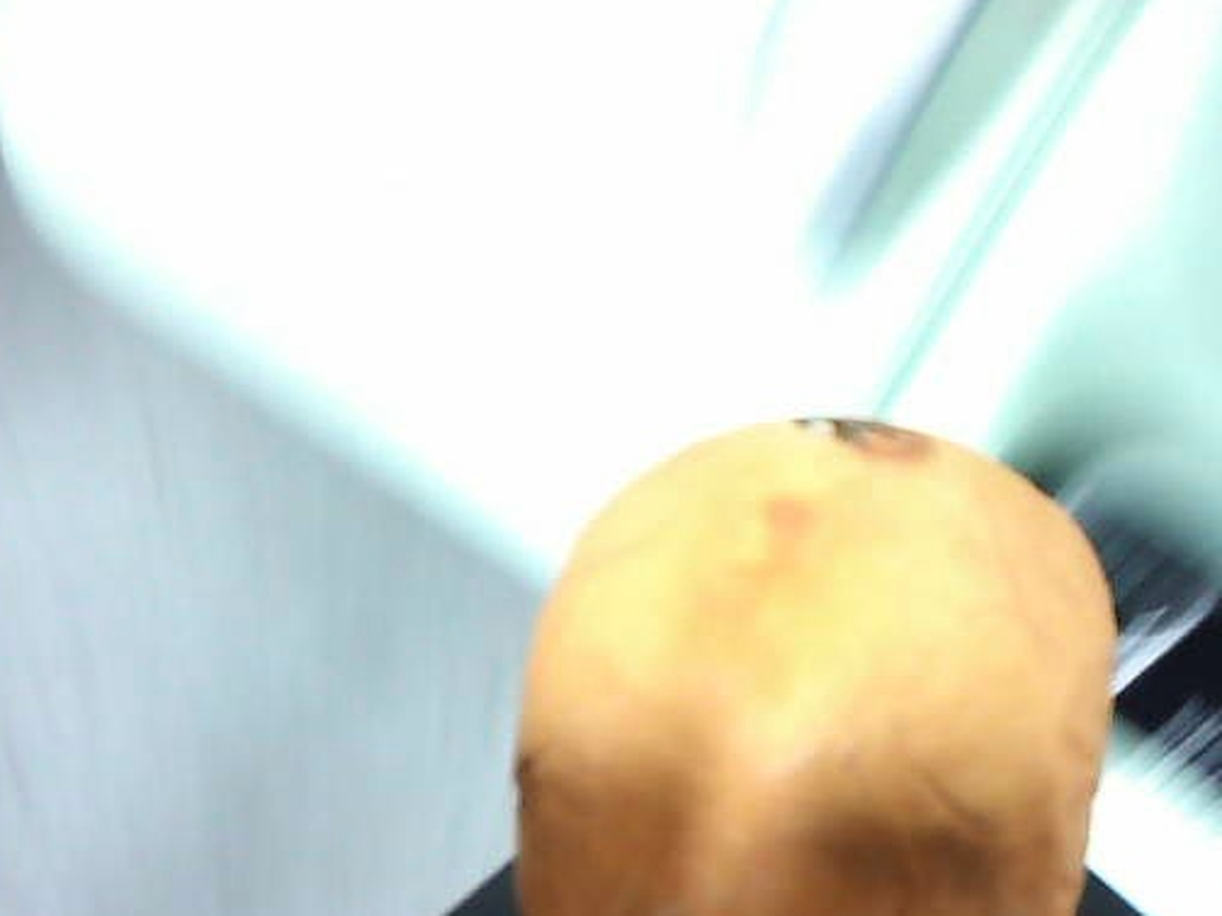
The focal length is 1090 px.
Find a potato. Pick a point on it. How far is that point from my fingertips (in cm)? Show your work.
Where the fingertips would meet: at (783, 838), depth ≈ 12.3 cm
Potato: at (810, 773), depth ≈ 7.1 cm
Ahead = object depth - fingertip depth = 7.1 - 12.3 = -5.2 cm
Right of the fingertips ≈ 0.1 cm
Down from the fingertips ≈ -1.7 cm
Total distance = sqrt(ahead^2 + right^2 + down^2) = sqrt((-5.2)^2 + 0.1^2 + (-1.7)^2) = 5.5 cm
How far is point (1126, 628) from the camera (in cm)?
20.4
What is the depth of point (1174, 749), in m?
0.207
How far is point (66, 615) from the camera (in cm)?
28.8
